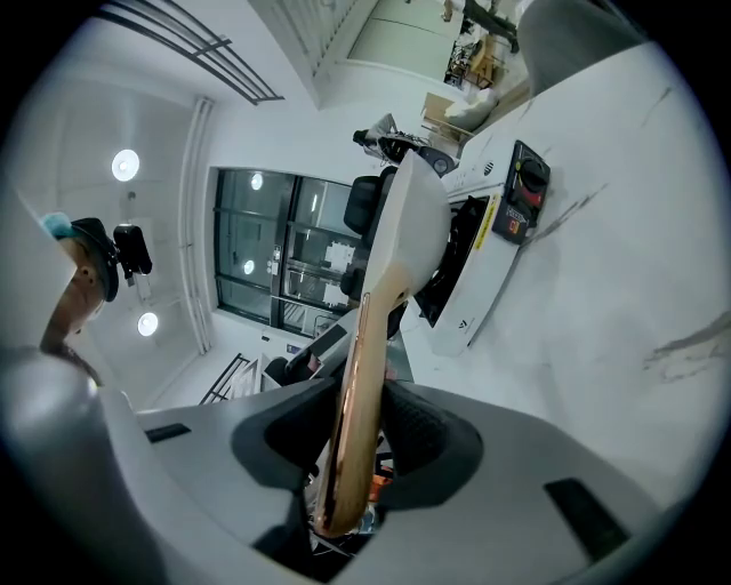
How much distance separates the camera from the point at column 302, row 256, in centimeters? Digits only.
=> 329.0
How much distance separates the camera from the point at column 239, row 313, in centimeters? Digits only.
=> 396.9
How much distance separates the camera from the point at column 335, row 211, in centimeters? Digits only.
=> 293.2
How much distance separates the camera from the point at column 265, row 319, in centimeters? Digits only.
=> 404.1
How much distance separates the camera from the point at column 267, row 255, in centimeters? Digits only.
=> 334.4
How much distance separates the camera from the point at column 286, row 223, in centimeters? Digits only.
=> 296.8
